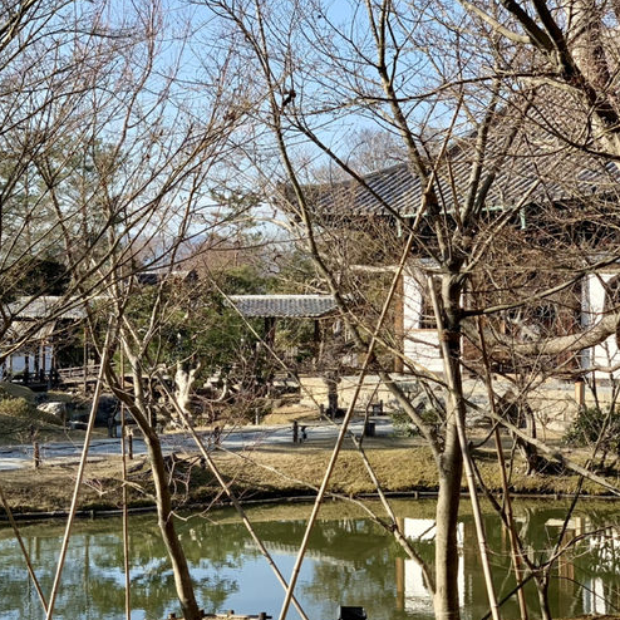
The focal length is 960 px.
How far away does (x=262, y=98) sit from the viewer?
16.6 ft

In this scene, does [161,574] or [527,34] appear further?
[161,574]

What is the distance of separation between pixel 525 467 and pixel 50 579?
7.90 metres

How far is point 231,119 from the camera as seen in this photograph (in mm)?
4726

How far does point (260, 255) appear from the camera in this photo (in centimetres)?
1008

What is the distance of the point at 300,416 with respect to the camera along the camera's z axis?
2074cm

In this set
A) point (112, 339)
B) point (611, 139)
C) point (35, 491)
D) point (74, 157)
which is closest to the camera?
point (611, 139)

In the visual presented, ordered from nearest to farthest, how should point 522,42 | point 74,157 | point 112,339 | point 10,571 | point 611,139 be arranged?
point 522,42 < point 611,139 < point 74,157 < point 112,339 < point 10,571

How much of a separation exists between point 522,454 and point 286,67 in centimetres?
1263

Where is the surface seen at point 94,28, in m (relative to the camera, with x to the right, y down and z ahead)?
(-0.93, -1.22, 4.24)

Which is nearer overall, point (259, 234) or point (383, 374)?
point (383, 374)

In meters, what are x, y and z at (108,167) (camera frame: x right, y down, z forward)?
(-1.05, -0.74, 5.07)

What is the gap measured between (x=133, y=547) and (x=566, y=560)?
8282 mm

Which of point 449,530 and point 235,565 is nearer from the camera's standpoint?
point 449,530

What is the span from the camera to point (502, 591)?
31.2ft

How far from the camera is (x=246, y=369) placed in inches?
545

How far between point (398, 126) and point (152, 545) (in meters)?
10.1

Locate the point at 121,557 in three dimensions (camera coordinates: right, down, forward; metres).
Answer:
(-2.37, 3.11, 12.02)

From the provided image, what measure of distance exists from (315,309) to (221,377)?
3880mm

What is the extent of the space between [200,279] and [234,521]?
5825 mm

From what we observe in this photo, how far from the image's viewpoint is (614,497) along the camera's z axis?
46.8 feet

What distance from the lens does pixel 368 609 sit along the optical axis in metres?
9.50

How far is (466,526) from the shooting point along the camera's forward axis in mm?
12582
